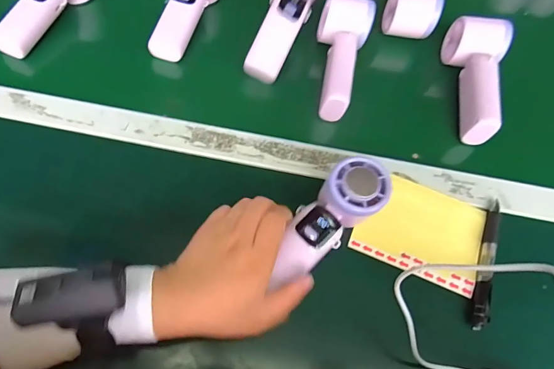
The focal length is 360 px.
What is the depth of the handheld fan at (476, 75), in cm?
42.6
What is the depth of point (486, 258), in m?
0.343
